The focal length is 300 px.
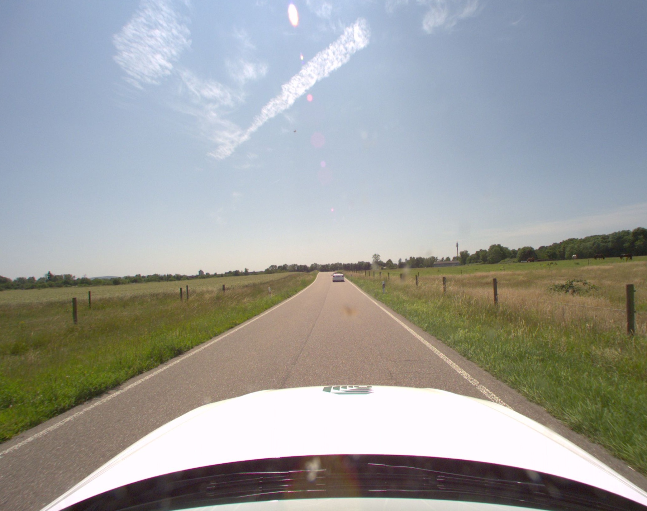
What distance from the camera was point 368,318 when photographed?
395 inches

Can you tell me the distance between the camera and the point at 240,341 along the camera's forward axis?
7728 millimetres

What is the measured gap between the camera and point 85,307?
24866 mm

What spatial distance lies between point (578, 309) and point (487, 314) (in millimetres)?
2690

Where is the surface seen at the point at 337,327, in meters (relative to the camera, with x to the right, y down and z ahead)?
(0.42, 2.03, 8.50)

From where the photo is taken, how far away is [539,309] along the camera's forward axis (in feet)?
29.0

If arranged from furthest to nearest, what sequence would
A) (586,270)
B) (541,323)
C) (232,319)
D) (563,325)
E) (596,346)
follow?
(586,270) → (232,319) → (541,323) → (563,325) → (596,346)

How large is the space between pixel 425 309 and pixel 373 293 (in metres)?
8.51

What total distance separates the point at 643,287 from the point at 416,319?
14618 mm

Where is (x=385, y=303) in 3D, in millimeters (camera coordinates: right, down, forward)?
(3049, 2334, 14430)

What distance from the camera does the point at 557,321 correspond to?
7.25m

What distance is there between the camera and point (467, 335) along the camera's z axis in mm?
5758

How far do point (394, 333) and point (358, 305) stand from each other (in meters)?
6.78

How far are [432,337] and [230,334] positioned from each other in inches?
222

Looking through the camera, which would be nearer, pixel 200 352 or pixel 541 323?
pixel 200 352

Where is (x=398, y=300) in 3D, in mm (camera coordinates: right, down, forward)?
(3639, 2149, 14228)

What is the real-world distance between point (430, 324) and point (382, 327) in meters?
1.31

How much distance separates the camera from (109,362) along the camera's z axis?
19.0 ft

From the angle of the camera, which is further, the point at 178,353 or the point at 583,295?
the point at 583,295

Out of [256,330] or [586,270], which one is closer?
[256,330]

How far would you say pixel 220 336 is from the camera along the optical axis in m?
8.85

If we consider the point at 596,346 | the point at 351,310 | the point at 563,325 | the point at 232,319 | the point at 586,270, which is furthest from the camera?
the point at 586,270

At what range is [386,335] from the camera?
23.2 ft
